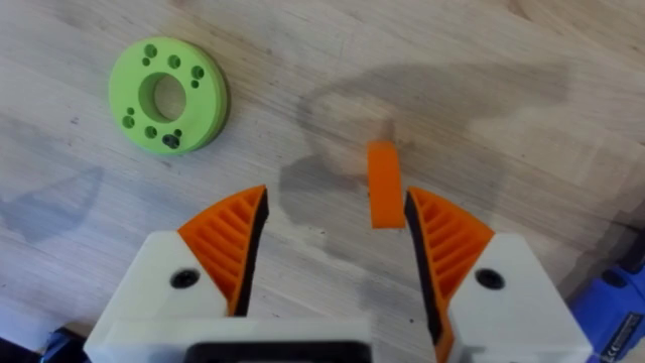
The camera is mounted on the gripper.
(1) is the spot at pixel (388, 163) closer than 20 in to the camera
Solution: yes
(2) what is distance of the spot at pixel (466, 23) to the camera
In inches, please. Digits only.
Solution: 10.6
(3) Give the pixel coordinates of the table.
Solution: (484, 61)
